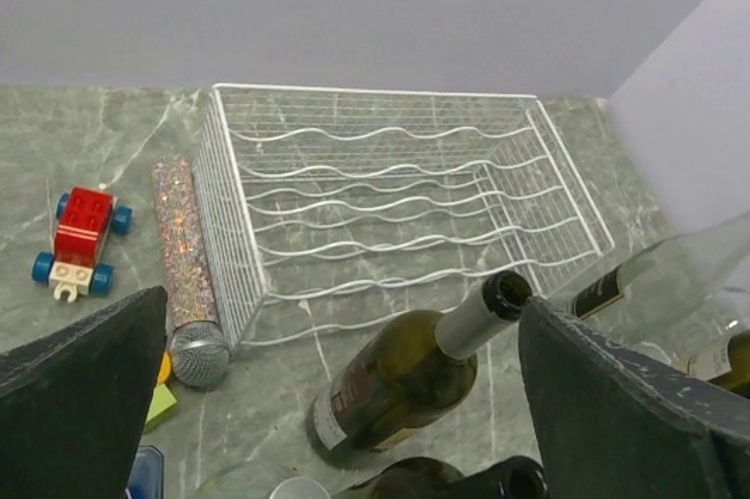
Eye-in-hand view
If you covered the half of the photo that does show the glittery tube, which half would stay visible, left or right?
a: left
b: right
b
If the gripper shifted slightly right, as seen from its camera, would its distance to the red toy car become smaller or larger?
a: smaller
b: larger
b
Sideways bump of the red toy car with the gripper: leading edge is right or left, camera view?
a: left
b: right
a
